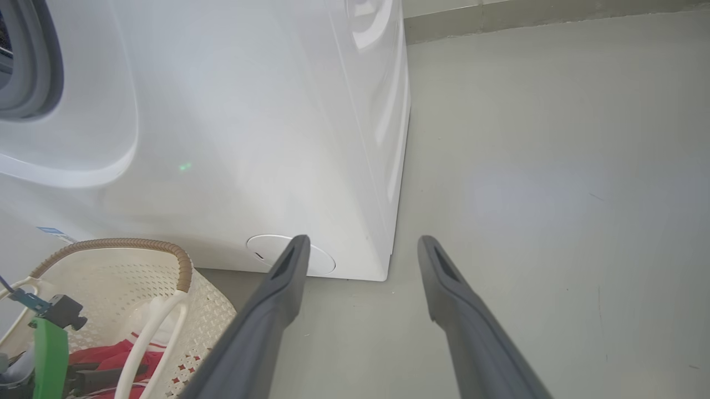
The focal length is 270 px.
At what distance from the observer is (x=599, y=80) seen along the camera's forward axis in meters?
0.48

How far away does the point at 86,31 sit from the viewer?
146 mm

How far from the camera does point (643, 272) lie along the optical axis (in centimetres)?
28.7

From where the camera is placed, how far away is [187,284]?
0.27m

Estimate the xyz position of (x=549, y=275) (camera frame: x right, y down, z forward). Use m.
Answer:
(0.226, 0.090, 0.311)

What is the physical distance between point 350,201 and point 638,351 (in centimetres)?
31.7

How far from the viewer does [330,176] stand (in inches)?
7.16

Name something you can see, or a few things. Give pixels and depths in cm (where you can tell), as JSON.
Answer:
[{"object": "white washing machine", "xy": [250, 139], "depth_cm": 16.8}, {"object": "grey door seal", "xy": [33, 72]}]

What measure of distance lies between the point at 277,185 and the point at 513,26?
2.493ft

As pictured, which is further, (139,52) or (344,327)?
(344,327)

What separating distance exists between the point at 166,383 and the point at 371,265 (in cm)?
21.5

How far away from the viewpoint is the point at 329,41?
0.502ft

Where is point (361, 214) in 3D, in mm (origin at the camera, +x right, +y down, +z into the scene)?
(5, 13, 222)

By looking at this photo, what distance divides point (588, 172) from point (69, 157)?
0.62m

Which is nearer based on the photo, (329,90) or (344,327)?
(329,90)

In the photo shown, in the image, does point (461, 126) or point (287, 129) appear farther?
point (461, 126)

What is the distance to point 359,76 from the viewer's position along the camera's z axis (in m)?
0.21

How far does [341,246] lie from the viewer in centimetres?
26.2
